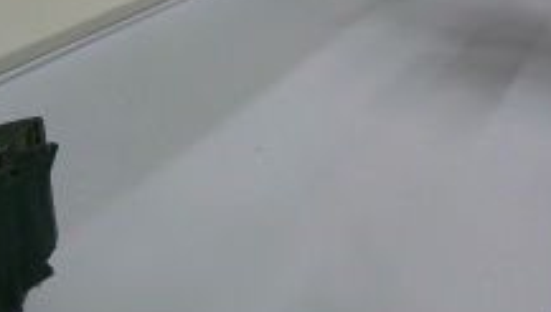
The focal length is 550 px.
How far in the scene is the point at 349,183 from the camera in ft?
0.846

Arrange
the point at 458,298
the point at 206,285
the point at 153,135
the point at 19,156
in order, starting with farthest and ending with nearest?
the point at 153,135 > the point at 458,298 > the point at 206,285 > the point at 19,156

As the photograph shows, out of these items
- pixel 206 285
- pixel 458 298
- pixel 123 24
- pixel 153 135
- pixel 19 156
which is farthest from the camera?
pixel 123 24

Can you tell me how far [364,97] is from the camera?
310 mm

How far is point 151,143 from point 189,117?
0.026 meters

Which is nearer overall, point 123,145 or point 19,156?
point 19,156

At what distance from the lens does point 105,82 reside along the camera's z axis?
269 mm

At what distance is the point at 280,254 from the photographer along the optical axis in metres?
0.220

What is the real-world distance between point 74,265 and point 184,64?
13.3cm

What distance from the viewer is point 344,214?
0.244 meters

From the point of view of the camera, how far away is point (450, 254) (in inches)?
9.50

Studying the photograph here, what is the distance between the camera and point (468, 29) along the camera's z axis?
400mm

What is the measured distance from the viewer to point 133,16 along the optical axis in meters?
0.308

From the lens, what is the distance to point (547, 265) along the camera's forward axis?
0.820 feet

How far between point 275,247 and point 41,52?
149 millimetres

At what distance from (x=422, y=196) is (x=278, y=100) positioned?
0.288ft

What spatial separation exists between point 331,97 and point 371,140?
36 mm

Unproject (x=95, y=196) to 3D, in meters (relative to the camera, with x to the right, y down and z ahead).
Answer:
(-0.072, 0.016, 0.219)

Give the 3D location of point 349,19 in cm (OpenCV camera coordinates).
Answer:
(5.0, -9.3, 37.0)

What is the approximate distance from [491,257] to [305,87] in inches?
5.02

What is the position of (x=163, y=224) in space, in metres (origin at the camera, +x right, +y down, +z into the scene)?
(-0.044, 0.027, 0.217)

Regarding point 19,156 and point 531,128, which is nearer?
point 19,156
